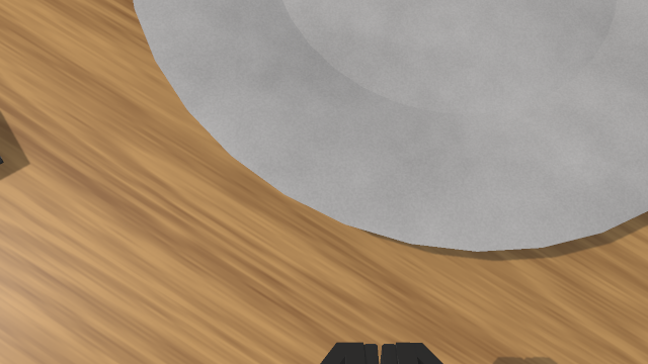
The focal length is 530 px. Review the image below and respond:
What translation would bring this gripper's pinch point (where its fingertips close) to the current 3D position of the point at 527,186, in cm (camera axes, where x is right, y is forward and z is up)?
(5.8, 8.1, 3.1)

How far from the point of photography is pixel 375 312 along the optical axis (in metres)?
0.176

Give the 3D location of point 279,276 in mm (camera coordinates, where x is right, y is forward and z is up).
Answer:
(-15, 177, -31)

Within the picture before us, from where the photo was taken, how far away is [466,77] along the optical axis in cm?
19.9

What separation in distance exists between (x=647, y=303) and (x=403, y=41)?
0.414 feet

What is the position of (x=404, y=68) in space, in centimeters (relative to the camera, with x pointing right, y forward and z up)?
(3.0, 19.8, 4.2)

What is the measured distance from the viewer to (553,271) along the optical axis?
0.184 m

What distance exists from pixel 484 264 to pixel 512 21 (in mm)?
96

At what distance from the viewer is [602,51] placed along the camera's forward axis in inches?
8.10

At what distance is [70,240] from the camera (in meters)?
0.176

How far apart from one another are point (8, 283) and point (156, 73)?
0.282 feet

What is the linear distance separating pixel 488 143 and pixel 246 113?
0.277 ft

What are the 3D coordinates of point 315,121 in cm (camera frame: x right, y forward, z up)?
(-0.3, 18.2, 2.1)

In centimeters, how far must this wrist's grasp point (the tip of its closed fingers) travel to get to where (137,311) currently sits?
10.1

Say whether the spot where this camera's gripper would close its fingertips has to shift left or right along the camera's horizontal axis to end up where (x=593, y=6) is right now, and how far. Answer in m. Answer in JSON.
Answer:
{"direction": "right", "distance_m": 0.097}

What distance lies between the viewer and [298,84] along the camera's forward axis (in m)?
0.187

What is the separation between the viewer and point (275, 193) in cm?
18.5

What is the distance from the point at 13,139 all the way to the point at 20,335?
66 millimetres

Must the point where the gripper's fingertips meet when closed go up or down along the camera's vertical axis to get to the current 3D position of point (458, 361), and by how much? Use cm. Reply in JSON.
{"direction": "down", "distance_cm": 2.6}

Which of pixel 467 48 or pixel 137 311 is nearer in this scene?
pixel 137 311

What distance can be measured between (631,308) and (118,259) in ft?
0.569

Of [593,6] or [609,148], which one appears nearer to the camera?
[609,148]

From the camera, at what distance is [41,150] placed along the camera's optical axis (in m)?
0.183

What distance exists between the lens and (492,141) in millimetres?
188
